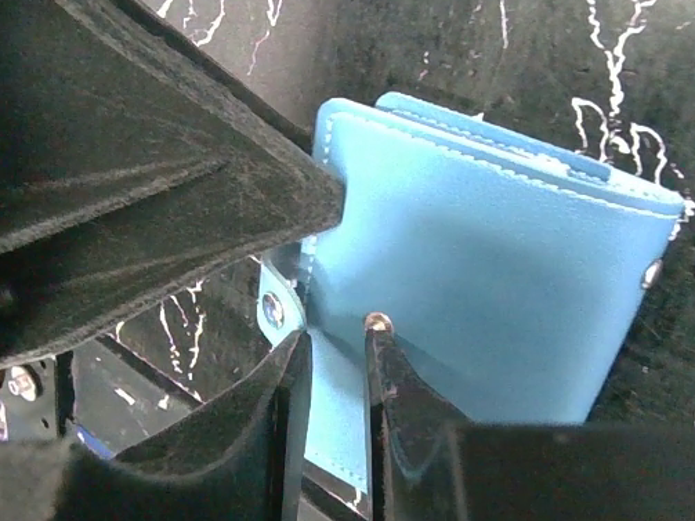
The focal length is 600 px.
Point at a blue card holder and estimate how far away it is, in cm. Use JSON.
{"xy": [496, 242], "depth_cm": 12.8}
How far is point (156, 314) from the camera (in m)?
0.230
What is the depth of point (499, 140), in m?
0.131
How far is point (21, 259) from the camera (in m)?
0.104
